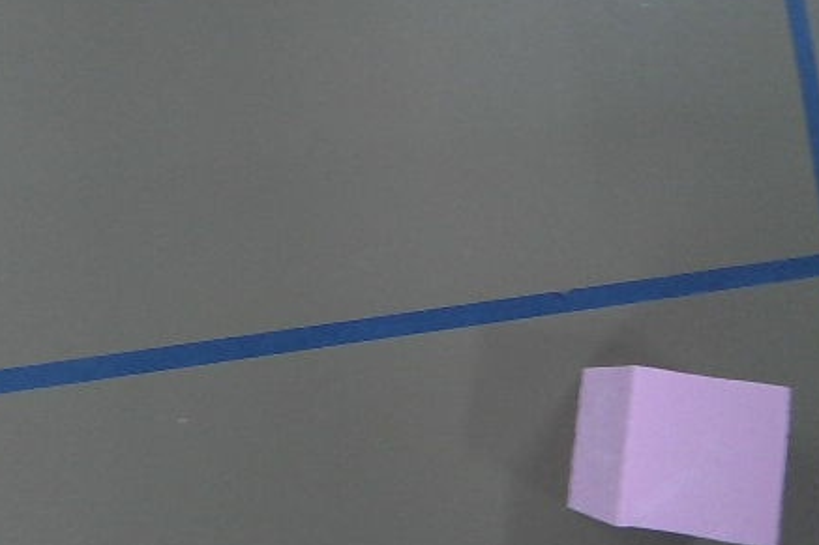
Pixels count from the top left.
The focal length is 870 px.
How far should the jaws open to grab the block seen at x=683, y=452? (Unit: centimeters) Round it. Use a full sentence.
Measured across, the block seen at x=683, y=452 comes to 5 centimeters.

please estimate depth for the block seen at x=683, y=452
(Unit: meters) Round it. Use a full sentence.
From the lens, the block seen at x=683, y=452 is about 0.31 meters away.

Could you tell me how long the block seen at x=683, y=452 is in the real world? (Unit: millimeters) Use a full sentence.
Measured end to end, the block seen at x=683, y=452 is approximately 79 millimeters.

